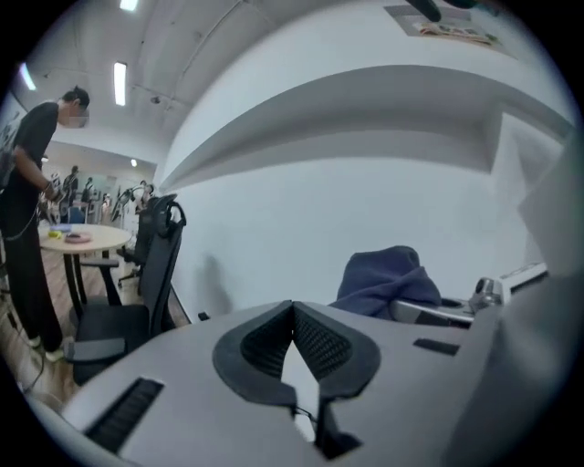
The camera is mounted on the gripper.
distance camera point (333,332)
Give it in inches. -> Roughly 2.3 inches
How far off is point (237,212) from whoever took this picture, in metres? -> Roughly 0.632 metres
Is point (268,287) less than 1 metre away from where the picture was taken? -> Yes
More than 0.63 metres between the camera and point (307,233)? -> No
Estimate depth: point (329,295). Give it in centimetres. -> Roughly 36.9 centimetres
